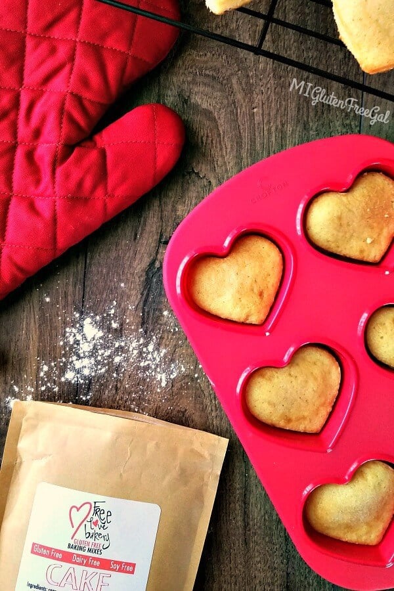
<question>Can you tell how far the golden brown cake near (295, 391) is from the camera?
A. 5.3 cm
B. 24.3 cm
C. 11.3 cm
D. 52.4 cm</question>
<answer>D</answer>
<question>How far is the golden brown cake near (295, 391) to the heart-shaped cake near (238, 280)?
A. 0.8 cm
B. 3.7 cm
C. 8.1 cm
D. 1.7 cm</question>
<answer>C</answer>
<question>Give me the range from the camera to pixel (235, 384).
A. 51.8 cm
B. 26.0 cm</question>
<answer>A</answer>
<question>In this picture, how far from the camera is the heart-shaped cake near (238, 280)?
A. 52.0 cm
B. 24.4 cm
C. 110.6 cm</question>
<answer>A</answer>
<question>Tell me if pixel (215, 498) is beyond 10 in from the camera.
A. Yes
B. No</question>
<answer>A</answer>
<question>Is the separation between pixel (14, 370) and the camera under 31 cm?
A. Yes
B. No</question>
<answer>B</answer>
